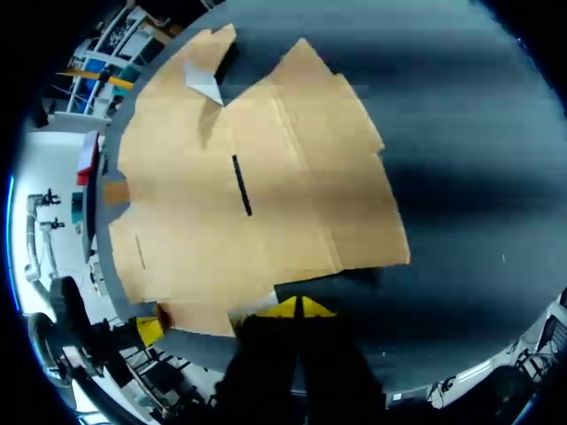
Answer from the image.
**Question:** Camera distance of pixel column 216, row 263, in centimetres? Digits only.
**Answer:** 13.1

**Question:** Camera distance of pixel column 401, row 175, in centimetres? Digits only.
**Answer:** 8.6

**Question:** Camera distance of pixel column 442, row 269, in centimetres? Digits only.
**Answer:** 8.0

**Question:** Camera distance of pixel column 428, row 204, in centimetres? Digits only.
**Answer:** 8.2

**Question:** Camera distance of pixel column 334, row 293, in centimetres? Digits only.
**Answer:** 10.3

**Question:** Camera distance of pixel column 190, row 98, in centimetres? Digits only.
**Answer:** 13.8

